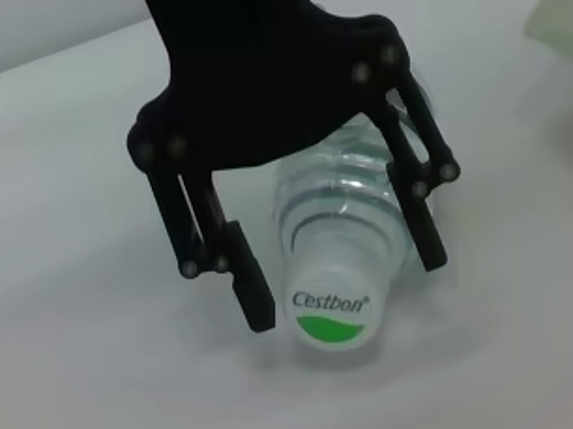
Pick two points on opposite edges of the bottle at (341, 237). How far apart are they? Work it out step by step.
True span: about 4.4 cm
Endpoints: (280, 245), (406, 230)
Span in pixels = sqrt((406 - 280)^2 + (245 - 230)^2) = 127 px
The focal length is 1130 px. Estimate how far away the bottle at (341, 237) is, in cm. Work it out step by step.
Distance = focal length * true span / span in pixels = 1130 * 4.4 / 127 = 39.1 cm
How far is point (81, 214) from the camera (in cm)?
56.6
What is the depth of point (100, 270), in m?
0.50
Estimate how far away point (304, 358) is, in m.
0.39
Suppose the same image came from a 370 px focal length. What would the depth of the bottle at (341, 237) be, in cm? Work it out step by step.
Distance = focal length * true span / span in pixels = 370 * 4.4 / 127 = 12.8 cm
